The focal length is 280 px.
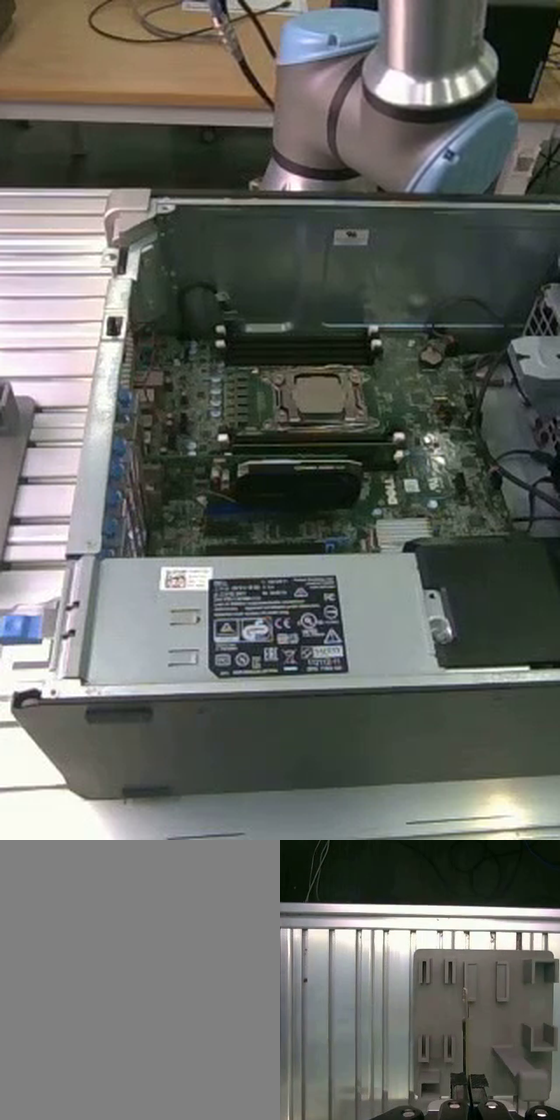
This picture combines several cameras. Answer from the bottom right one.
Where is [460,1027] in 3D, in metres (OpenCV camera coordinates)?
(0.059, 0.069, 0.409)

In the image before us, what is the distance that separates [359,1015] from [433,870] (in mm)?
982

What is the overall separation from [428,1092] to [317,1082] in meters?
0.171

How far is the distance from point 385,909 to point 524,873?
1017 mm

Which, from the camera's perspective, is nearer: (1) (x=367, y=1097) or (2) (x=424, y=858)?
(1) (x=367, y=1097)

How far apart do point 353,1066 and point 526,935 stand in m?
0.326

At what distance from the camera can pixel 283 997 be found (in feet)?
1.421

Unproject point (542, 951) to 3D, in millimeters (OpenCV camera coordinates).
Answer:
(184, -43, 402)

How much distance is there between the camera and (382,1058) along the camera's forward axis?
1.398 feet

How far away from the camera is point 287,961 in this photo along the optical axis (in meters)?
0.431

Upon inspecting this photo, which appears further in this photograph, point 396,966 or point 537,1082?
point 396,966

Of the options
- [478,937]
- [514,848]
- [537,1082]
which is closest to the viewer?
[537,1082]

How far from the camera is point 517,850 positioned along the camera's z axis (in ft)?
3.966

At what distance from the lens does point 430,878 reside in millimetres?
1235

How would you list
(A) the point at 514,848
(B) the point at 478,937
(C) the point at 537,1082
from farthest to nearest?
1. (A) the point at 514,848
2. (B) the point at 478,937
3. (C) the point at 537,1082

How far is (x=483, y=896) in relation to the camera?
1221 mm

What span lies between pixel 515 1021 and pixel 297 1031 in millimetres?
323

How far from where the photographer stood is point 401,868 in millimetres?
1243

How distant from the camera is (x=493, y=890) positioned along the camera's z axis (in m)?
1.218

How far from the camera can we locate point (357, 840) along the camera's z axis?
1257 millimetres

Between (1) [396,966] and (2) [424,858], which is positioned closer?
(1) [396,966]

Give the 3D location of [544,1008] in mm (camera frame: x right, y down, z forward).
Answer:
(186, 43, 401)

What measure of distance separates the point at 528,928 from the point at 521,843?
100.7cm
